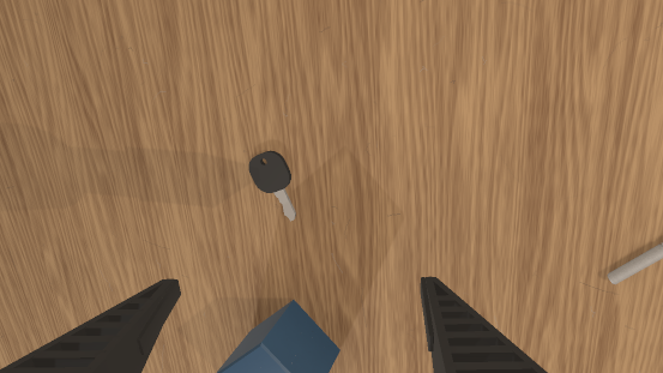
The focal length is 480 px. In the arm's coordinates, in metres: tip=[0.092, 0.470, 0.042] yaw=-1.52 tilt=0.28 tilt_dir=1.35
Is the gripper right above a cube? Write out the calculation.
Cube: pixel (279, 364)
Spot straight below the gripper: (381, 179)
Offset right in the image ≈ -0.047 m
Offset up in the image ≈ -0.100 m
Image right, in the arm's axes = (cos(yaw), sin(yaw)) = (cos(-1.52), sin(-1.52)) = (0.051, -0.999)
Image up, in the arm's axes = (-sin(yaw), cos(yaw)) = (0.999, 0.051)
Move = offset right * image right + offset up * image up = -0.047 * (0.051, -0.999) + (-0.100) * (0.999, 0.051) = (-0.102, 0.042) m
Target = tip + move = (0.092, 0.470) + (-0.102, 0.042) = (-0.010, 0.512) m
Length of the move = sqrt((-0.102)^2 + 0.042^2) = 0.110 m
Lined up (within 0.02 m)? 0.110 >= 0.02, so no
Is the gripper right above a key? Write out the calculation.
Key: pixel (272, 178)
Spot straight below the gripper: (381, 179)
Offset right in the image ≈ -0.064 m
Offset up in the image ≈ -0.004 m
Image right, in the arm's axes = (cos(yaw), sin(yaw)) = (cos(-1.52), sin(-1.52)) = (0.051, -0.999)
Image up, in the arm's axes = (-sin(yaw), cos(yaw)) = (0.999, 0.051)
Move = offset right * image right + offset up * image up = -0.064 * (0.051, -0.999) + (-0.004) * (0.999, 0.051) = (-0.007, 0.064) m
Target = tip + move = (0.092, 0.470) + (-0.007, 0.064) = (0.085, 0.534) m
Length of the move = sqrt((-0.007)^2 + 0.064^2) = 0.064 m
Lined up (within 0.02 m)? 0.064 >= 0.02, so no
